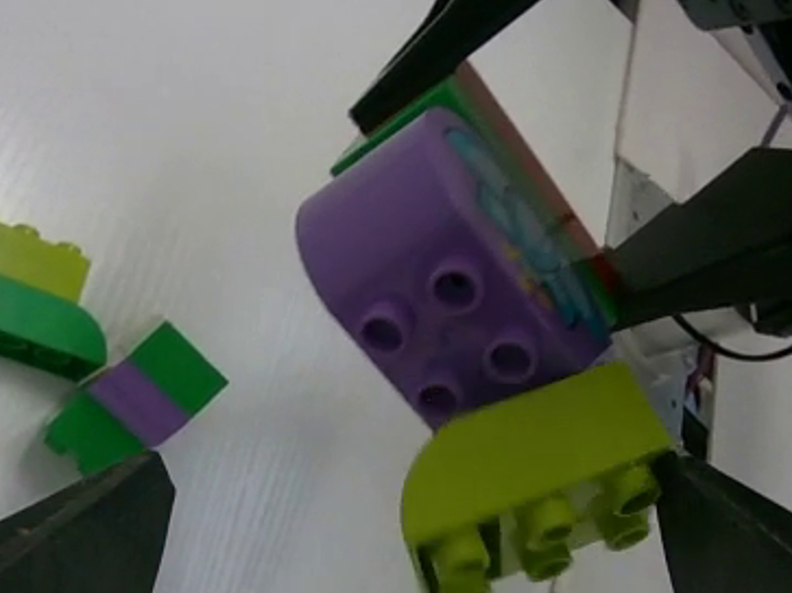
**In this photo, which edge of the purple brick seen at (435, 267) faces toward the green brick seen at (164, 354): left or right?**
Left.

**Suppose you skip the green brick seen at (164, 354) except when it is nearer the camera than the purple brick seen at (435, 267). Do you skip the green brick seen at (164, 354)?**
Yes.

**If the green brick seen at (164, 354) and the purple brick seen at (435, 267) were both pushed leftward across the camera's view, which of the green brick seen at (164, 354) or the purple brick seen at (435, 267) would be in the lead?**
The green brick.

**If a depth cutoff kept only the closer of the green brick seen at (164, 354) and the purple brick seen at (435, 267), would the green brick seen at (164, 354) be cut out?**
Yes.

